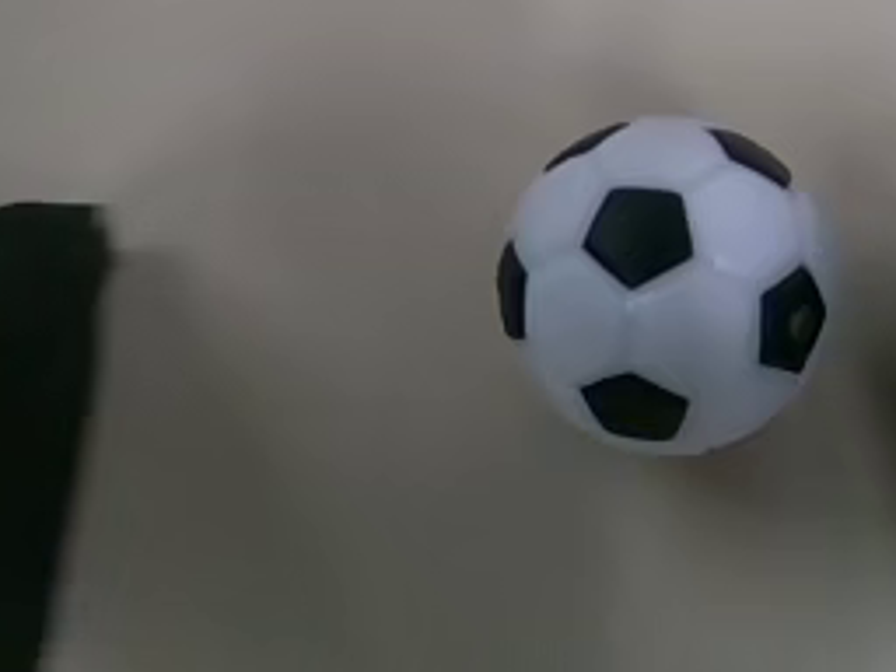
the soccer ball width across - 0.9 inches
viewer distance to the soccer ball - 3.5 inches
